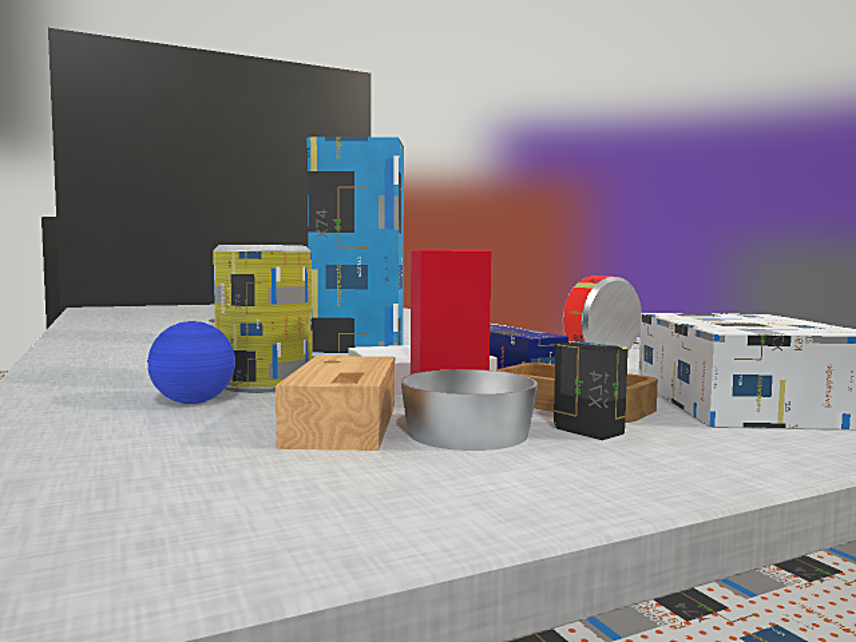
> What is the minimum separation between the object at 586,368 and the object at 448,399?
Approx. 14mm
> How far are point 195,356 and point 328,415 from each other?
Approx. 130mm
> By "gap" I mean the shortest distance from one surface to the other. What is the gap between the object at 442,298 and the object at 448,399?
Approx. 27mm
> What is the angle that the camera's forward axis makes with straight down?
Approx. 85 degrees
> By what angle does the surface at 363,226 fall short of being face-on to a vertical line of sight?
Approx. 90 degrees
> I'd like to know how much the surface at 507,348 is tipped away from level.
Approx. 90 degrees
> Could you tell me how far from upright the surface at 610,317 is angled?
Approx. 0 degrees
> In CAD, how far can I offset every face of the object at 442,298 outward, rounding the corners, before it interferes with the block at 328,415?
Approx. 16mm
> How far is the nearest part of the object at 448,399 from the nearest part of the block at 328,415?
Approx. 9mm
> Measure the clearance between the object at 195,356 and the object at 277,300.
Approx. 10mm
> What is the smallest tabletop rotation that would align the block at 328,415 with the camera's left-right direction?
Approx. 88 degrees
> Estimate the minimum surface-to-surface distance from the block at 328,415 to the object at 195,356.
Approx. 57mm
